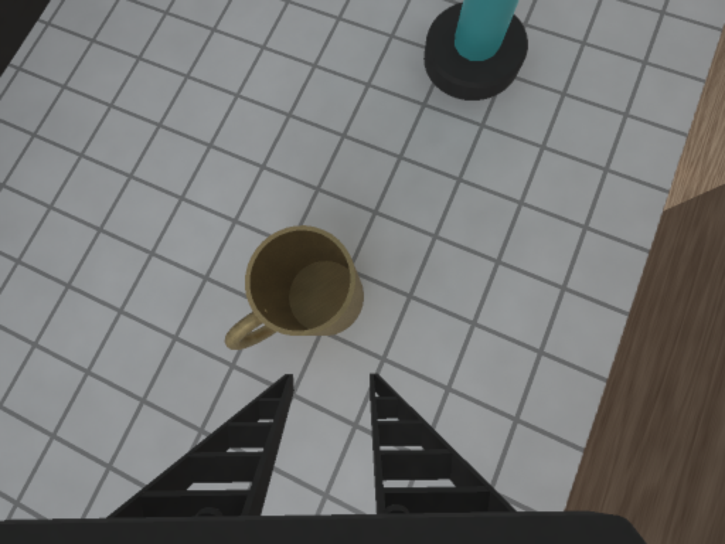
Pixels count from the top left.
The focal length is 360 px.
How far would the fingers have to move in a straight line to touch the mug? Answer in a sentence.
Distance from the claw tips to the mug is estimated at 17.1 cm.
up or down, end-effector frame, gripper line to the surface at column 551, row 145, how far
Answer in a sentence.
To bring the jaws onto the surface at column 551, row 145 vertically in the wrist view, the gripper should travel 10.0 cm up.
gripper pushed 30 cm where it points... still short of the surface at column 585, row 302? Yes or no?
no
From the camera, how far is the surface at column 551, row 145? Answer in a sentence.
The camera depth at the surface at column 551, row 145 is 31.7 cm.
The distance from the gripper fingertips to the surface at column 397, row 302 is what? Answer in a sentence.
The gap from the gripper tips to the surface at column 397, row 302 is around 16.7 cm.
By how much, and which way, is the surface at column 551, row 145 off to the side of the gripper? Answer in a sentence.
Taken left-right from the claw, the surface at column 551, row 145 is located 18.3 cm to the right.
